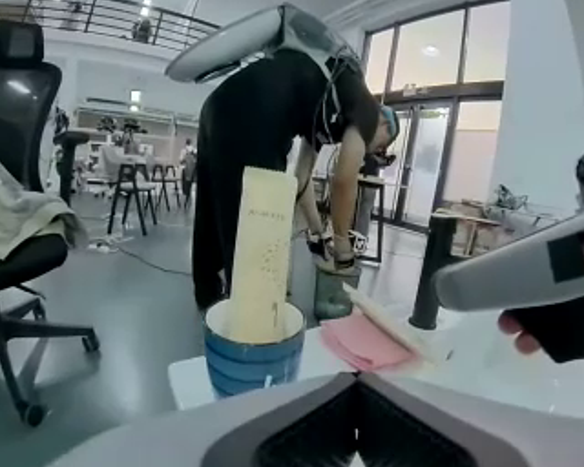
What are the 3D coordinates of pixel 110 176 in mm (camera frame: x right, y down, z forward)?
(-1576, -484, 2268)

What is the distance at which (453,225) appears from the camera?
0.36 m

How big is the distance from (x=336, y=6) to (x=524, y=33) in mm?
4363

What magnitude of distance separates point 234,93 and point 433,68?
16.918 feet

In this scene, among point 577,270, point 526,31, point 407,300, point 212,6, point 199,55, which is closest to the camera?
point 577,270

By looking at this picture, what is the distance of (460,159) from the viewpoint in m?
3.97

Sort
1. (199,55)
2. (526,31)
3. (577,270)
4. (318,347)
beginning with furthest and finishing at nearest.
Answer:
1. (526,31)
2. (199,55)
3. (318,347)
4. (577,270)

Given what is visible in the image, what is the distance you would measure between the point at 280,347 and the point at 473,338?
0.35 m

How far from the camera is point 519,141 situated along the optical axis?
2.78m

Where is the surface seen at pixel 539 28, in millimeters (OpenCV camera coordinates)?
(3251, -3017, 2331)

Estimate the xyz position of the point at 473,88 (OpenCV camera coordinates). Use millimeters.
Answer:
(2893, -2500, 3621)

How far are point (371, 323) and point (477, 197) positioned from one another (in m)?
4.44

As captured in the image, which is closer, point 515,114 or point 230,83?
point 230,83

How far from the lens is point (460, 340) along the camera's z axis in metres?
0.35

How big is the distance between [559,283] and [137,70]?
640.6 cm

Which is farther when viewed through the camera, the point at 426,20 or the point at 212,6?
the point at 212,6

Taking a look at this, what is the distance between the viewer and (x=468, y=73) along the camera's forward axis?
146.01 inches

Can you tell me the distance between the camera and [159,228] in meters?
2.70

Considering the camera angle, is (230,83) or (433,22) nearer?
(230,83)

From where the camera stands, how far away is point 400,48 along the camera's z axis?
4888mm

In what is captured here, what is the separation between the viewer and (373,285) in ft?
6.86

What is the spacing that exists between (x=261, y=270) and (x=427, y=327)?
29.6 centimetres

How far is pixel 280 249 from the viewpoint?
0.24 m
